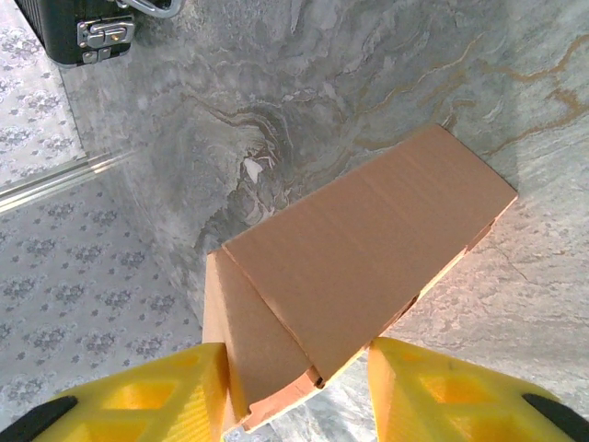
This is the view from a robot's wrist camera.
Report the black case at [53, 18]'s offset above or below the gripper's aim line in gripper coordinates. 0.092 m up
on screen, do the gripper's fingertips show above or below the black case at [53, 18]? below
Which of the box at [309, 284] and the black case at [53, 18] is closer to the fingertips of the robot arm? box
